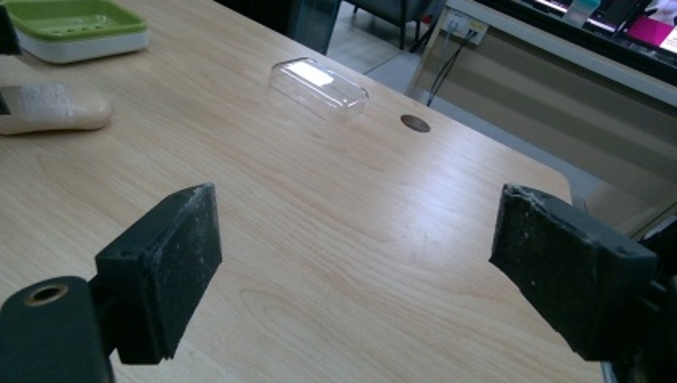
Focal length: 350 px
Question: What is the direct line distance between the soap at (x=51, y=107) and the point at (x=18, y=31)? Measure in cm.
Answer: About 13.9 cm, straight-line.

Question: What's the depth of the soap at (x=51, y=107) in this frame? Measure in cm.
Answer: 28.6 cm from the camera.

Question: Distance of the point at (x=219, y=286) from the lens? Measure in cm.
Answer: About 23.5 cm from the camera.

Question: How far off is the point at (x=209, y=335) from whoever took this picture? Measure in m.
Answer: That's 0.209 m.

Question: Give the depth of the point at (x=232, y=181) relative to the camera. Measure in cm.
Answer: It's roughly 31.6 cm from the lens.

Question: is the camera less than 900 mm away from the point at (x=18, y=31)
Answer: yes

